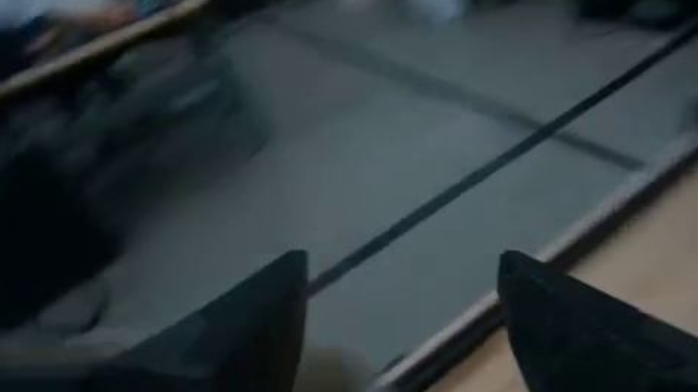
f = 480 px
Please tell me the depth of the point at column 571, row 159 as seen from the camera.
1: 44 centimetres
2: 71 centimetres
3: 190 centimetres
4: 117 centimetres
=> 3
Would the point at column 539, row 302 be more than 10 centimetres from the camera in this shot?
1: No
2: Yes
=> 1
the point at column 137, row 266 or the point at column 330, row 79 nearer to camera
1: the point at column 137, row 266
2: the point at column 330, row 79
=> 1
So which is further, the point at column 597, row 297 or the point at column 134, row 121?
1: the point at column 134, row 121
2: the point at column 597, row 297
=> 1
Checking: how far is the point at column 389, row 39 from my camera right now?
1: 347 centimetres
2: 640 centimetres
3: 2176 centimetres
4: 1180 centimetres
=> 1
